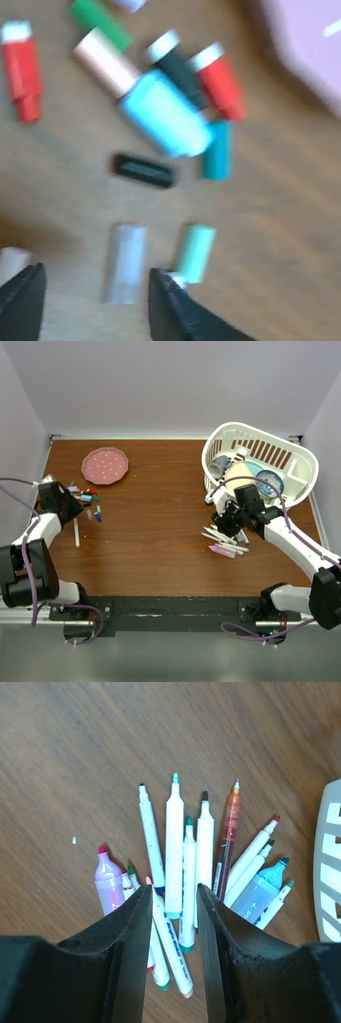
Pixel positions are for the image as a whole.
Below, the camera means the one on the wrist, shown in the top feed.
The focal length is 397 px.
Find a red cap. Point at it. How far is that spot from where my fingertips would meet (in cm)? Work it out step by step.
Where the fingertips would meet: pixel (96, 275), depth ~ 14.8 cm
Red cap: pixel (21, 70), depth ~ 16.6 cm
Ahead = object depth - fingertip depth = 16.6 - 14.8 = 1.8 cm
Right of the fingertips ~ -3.2 cm
Down from the fingertips ~ -8.3 cm
Distance = sqrt(ahead**2 + right**2 + down**2) = sqrt(1.8**2 + (-3.2)**2 + (-8.3)**2) = 9.1 cm
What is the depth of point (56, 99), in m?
0.18
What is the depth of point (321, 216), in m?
0.25
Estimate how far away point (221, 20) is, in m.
0.21
